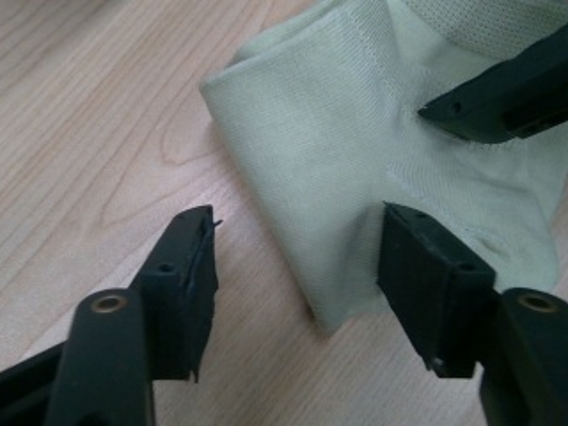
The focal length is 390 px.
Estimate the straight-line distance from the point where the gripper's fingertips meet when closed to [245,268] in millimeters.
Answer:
17

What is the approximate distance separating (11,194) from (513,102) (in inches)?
5.51

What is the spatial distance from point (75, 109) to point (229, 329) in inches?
3.43

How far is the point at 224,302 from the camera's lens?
0.376 feet

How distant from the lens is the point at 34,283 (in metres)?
0.110

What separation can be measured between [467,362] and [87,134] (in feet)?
0.398

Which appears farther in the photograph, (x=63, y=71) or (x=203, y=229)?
(x=63, y=71)

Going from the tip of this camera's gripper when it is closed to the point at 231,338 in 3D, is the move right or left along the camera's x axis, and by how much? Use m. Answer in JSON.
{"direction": "left", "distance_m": 0.018}

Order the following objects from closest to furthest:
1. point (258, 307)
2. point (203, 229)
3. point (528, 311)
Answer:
1. point (528, 311)
2. point (203, 229)
3. point (258, 307)

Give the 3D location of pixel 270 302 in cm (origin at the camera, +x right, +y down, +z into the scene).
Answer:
(-0.4, 2.7, 11.6)

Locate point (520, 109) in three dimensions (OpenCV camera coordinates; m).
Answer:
(0.053, -0.023, 0.089)

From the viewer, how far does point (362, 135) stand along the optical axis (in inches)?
3.96

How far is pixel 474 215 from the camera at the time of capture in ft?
0.334

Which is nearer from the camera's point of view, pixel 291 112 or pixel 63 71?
pixel 291 112

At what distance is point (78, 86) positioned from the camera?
12.4 centimetres

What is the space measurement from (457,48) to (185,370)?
122 mm

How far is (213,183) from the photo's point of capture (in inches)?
4.80

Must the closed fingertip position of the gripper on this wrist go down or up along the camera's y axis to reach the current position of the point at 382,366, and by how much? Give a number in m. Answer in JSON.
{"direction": "down", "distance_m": 0.038}

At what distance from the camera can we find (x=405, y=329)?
84 millimetres

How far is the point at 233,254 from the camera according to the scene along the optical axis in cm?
11.8

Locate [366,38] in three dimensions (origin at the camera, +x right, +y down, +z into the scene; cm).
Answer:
(2.1, -4.6, 10.2)

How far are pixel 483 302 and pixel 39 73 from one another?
0.469 ft

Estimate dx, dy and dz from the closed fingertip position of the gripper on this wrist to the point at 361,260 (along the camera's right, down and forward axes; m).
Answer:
(0.017, 0.004, -0.018)

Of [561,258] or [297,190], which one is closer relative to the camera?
[297,190]

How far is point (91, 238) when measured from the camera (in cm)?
11.5

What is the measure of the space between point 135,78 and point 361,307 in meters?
0.103

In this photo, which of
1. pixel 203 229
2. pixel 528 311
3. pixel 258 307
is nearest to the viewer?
pixel 528 311
